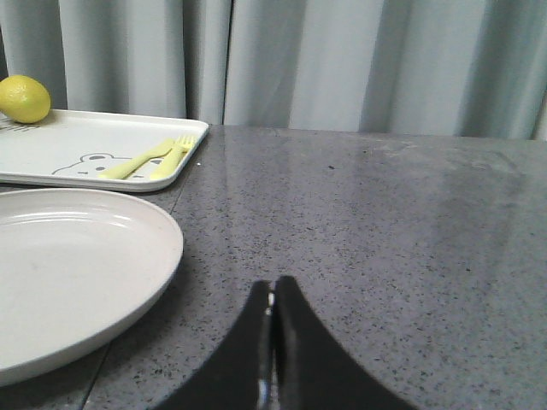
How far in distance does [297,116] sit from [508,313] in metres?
0.504

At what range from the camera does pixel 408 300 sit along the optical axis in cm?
28.2

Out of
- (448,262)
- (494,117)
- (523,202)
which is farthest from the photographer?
(494,117)

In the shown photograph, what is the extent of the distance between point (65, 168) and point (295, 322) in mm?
434

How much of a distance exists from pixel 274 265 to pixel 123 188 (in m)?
0.182

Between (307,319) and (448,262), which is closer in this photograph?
(307,319)

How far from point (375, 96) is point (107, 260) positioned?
53.9 cm

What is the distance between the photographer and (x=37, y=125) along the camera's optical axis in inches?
23.62

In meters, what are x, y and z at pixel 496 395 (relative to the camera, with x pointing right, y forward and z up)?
(0.114, 0.214, -0.101)

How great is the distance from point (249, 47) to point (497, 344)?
54.0 centimetres

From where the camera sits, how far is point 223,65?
66.7cm

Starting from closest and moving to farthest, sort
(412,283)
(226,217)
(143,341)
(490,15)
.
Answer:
(143,341) < (412,283) < (226,217) < (490,15)

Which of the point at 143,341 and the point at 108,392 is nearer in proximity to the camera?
the point at 108,392

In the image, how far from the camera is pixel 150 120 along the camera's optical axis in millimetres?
644

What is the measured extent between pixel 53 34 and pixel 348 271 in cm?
62.9

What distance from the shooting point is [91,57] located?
2.186 feet

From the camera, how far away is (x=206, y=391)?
0.065m

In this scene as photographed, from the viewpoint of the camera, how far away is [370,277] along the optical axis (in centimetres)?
30.4

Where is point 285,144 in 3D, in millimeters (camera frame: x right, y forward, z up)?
(20, 610, 73)

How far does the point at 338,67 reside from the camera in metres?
0.680

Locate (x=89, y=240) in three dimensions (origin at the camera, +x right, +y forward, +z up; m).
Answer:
(-0.137, 0.319, -0.034)

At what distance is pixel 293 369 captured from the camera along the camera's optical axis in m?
0.072
